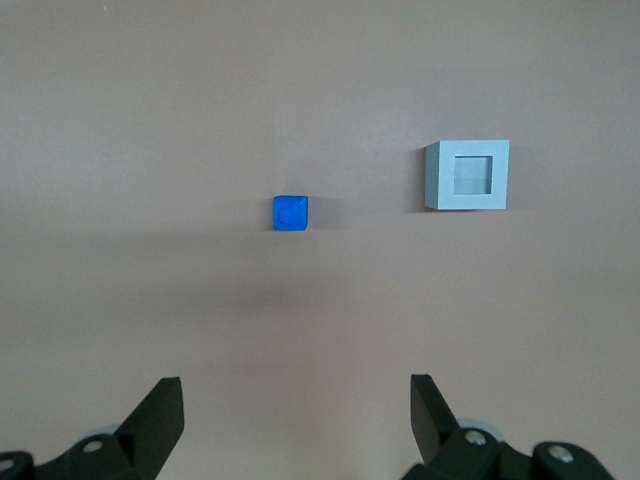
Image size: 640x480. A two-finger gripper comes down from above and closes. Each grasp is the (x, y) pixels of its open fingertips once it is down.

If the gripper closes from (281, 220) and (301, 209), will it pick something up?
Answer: No

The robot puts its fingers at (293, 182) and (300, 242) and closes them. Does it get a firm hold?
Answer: Yes

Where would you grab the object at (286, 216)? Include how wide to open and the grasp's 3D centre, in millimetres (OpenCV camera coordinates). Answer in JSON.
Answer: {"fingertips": [[268, 212], [314, 213]], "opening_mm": 65, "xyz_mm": [-47, -40, 553]}

